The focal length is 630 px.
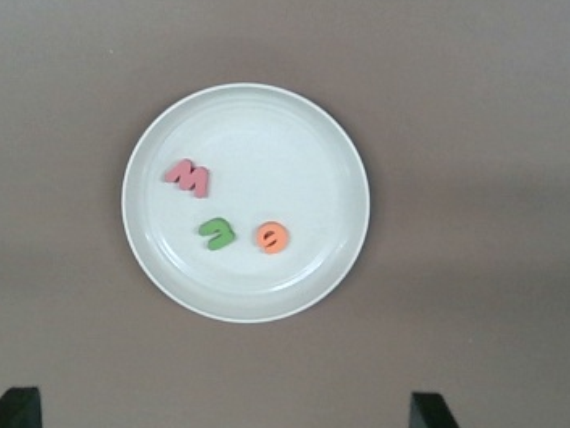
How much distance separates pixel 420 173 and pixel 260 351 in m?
0.209

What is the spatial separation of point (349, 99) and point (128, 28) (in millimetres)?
186

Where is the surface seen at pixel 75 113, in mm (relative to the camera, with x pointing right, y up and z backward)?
(-174, 83, -509)

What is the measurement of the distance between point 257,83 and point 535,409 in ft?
1.248

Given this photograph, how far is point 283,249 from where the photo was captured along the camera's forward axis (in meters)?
0.530

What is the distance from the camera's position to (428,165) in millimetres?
516

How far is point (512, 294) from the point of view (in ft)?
1.786

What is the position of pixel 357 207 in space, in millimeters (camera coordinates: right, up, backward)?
(58, 6, -507)

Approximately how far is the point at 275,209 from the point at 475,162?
169mm

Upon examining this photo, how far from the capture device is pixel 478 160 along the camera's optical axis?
0.514m

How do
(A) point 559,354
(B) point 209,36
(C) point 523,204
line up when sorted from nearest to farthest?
(B) point 209,36, (C) point 523,204, (A) point 559,354

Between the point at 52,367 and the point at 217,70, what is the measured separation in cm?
30.9

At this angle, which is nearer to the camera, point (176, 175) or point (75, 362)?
point (176, 175)

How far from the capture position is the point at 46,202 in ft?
1.736

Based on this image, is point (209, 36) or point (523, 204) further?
point (523, 204)

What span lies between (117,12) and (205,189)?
159mm

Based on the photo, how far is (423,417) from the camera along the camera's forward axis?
0.137 meters

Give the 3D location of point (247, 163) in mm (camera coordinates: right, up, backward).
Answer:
(-31, 42, -513)

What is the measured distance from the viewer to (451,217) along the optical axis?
1.729 feet

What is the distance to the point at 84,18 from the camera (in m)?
0.488

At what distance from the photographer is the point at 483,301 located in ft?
1.792

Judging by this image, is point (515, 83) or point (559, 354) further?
point (559, 354)

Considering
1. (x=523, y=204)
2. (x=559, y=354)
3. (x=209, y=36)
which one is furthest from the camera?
(x=559, y=354)
